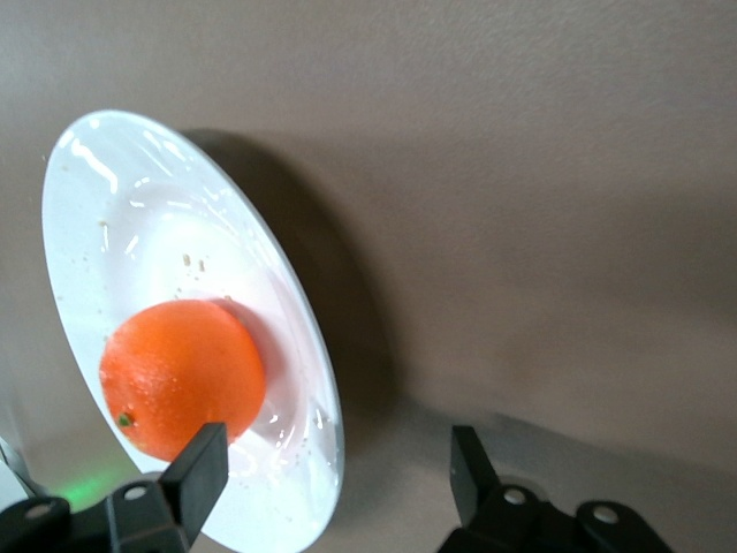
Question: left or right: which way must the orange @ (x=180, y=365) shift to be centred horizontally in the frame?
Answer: right

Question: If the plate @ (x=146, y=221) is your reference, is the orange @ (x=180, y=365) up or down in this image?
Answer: down

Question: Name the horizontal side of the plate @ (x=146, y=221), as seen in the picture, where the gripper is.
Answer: right

